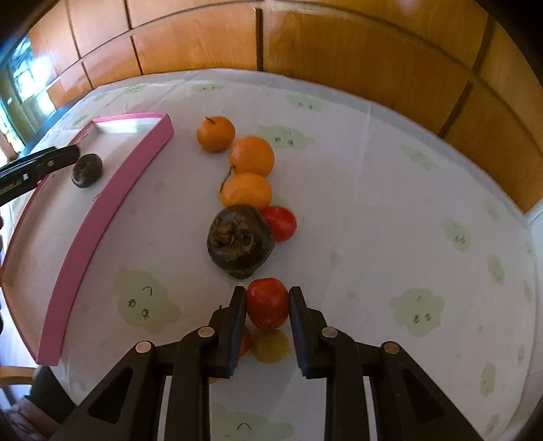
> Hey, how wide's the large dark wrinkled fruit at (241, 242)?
About 4.7 centimetres
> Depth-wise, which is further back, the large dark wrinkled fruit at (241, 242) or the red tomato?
The large dark wrinkled fruit
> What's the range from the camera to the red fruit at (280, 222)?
About 15.0 centimetres
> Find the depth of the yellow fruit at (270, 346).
About 12.1 centimetres
